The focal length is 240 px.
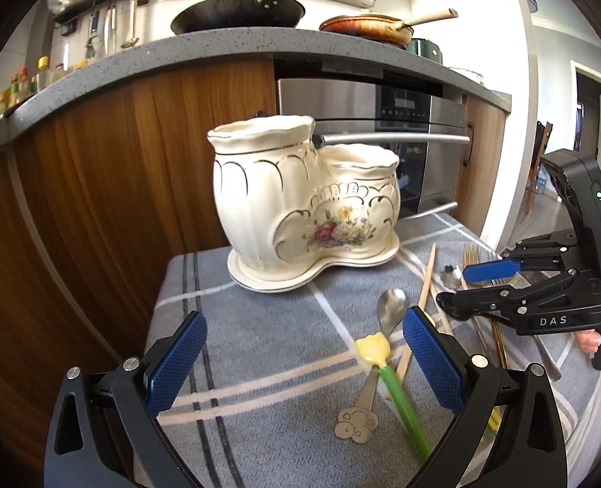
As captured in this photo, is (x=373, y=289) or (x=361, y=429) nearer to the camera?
(x=361, y=429)

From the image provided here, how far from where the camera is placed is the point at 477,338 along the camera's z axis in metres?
0.163

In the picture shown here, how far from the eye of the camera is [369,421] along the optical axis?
0.123 metres

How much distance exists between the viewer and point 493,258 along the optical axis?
24.6cm

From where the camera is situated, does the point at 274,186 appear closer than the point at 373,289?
Yes

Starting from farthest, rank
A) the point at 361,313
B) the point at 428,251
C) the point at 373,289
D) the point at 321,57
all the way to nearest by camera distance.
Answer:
the point at 321,57 → the point at 428,251 → the point at 373,289 → the point at 361,313

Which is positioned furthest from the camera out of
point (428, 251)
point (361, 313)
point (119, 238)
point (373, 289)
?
point (119, 238)

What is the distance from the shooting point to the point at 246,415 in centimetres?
13.2

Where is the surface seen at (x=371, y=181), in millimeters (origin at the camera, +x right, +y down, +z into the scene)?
(58, -51, 189)

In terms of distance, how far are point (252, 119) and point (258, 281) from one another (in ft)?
0.500

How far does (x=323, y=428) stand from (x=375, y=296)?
0.134 meters

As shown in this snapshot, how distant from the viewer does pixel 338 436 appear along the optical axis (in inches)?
4.62

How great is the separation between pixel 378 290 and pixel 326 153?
0.146 meters

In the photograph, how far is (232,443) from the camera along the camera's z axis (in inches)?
4.42

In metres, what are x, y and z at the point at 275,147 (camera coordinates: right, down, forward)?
(-0.017, -0.064, 0.153)

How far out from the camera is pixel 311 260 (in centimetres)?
22.4

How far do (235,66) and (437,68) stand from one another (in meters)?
0.448

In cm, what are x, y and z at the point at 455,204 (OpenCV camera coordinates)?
(47.8, -12.3, 63.1)

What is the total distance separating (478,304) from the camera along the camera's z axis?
0.150m

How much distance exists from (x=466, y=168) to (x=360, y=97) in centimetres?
52.1

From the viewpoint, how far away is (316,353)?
0.176 metres

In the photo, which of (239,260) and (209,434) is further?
(239,260)

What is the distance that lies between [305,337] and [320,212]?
4.05 inches
